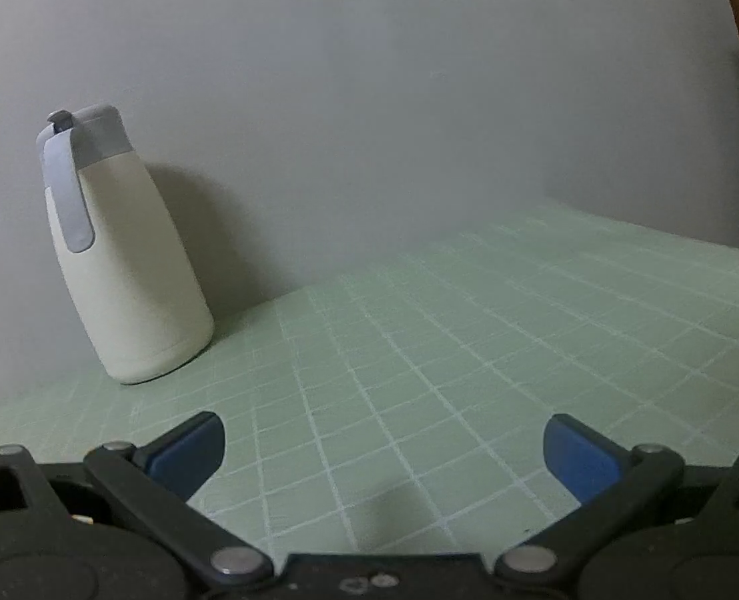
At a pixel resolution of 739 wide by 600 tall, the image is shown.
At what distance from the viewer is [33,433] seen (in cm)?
40.7

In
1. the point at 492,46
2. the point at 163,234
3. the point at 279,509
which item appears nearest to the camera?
the point at 279,509

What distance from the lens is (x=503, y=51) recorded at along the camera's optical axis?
1.864 ft

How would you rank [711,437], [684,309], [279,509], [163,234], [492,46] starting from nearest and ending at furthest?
1. [711,437]
2. [279,509]
3. [684,309]
4. [163,234]
5. [492,46]

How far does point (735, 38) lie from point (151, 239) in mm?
1007

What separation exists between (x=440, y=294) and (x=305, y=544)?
273 mm

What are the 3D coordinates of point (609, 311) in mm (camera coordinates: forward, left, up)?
(305, -161, -8)

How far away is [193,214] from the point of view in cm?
54.1

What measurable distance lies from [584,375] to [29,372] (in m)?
0.635

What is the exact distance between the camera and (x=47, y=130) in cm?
37.6

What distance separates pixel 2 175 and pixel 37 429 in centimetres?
31.2

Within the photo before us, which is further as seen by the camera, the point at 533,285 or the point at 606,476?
the point at 533,285

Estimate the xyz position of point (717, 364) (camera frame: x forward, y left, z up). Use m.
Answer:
(0.208, -0.179, -0.033)

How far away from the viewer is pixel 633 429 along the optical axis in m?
0.196

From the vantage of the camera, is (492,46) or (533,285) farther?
(492,46)

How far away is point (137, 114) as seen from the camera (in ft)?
1.635

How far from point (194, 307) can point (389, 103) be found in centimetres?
32.3

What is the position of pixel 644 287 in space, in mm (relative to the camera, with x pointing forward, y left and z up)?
(320, -199, 10)

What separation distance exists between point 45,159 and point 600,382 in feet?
1.449

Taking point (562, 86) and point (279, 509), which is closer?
point (279, 509)

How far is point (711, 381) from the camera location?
0.200m

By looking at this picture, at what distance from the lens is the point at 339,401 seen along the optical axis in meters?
0.312

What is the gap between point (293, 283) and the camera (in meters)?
0.584
